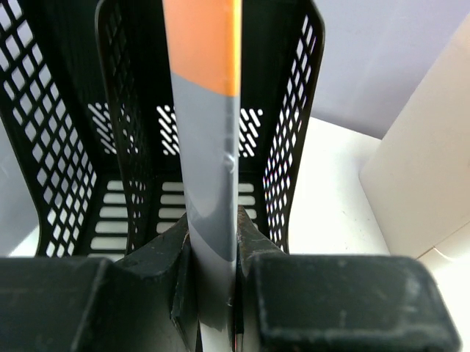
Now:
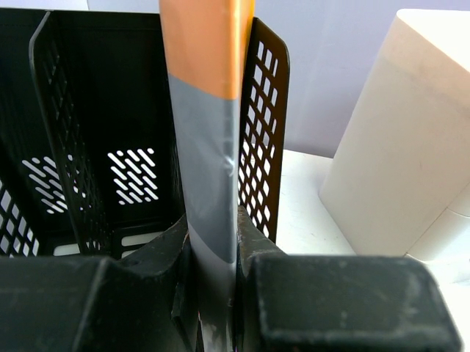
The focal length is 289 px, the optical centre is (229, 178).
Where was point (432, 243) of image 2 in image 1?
[463, 242]
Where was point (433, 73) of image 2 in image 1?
out of view
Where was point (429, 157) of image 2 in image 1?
out of view
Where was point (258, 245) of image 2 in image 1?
on the gripper
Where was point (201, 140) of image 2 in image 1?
moved
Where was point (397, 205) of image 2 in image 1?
[435, 199]
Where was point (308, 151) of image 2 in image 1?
[358, 129]
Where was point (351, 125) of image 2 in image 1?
[406, 110]
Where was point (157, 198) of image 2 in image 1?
hidden
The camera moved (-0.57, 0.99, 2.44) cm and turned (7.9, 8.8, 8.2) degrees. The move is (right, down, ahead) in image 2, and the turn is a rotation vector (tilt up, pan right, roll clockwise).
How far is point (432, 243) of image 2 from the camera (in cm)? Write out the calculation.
Same point in image 1: (463, 242)
Lens distortion: small
With the camera's turn undone = (463, 242) rotated by (-7.9, -8.8, -8.2) degrees = (412, 247)
Disparity in x = 412 − 432 = -20 px
Pixels from centre = 412 − 229 = 183 px
Depth = (focal length × move right − pixels from centre × move ahead) / disparity = (289 × (-0.57) − 183 × 2.44) / (-20) = (-164.73 − 446.52) / (-20) = -611.25 / (-20) = 30.6 cm
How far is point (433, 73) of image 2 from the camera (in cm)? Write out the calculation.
Same point in image 1: out of view, so can't triangulate
Estimated depth ≈ 26.7 cm
